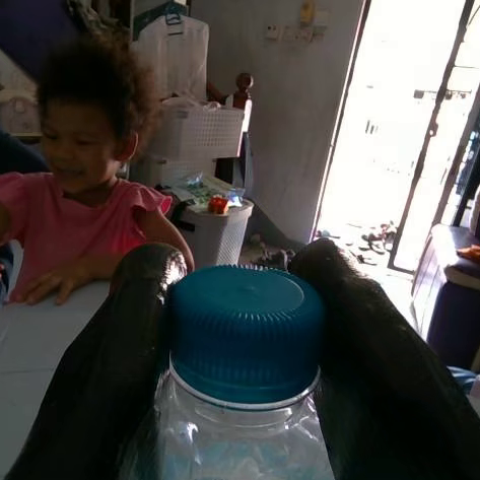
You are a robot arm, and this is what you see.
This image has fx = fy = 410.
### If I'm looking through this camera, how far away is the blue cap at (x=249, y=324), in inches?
2.6 in

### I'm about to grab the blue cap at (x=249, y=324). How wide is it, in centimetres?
2.5 cm

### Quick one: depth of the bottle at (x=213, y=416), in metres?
0.074 m

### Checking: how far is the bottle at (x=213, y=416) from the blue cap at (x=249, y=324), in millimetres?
22 mm

